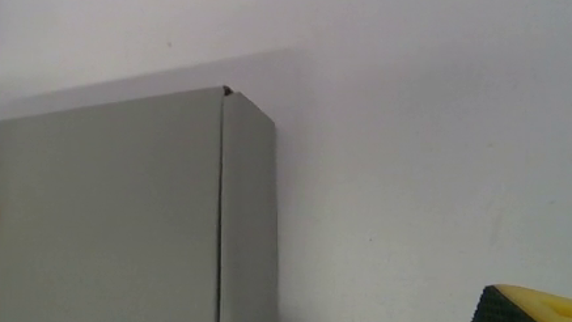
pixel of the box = (106, 253)
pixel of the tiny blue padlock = tiny blue padlock not found
